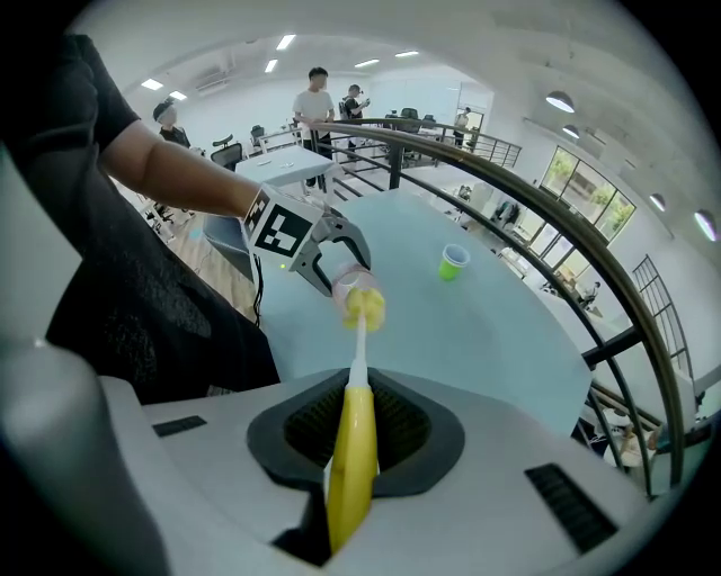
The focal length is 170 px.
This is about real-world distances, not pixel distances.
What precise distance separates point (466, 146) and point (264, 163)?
4.555 meters

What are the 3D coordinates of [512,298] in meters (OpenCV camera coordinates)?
(0.499, 0.042, 0.438)

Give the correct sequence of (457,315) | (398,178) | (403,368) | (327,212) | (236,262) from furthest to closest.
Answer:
(398,178) > (236,262) > (457,315) > (403,368) > (327,212)

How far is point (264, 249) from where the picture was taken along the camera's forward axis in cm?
17.2

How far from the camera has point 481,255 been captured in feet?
1.756

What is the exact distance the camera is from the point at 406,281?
475mm

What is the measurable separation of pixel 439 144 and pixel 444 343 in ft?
2.752

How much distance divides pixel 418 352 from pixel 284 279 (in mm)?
415

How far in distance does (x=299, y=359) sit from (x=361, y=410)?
32.8 centimetres

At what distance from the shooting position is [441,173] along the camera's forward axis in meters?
2.893

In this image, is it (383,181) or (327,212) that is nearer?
(327,212)

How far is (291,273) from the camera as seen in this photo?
49.2 cm

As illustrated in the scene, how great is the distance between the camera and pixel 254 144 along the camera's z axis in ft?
11.447

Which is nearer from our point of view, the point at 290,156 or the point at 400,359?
the point at 400,359

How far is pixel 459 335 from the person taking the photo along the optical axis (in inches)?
15.12

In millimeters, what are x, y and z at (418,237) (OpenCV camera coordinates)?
(219, -174, 583)

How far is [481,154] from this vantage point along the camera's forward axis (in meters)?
3.157

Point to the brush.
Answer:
(352, 473)
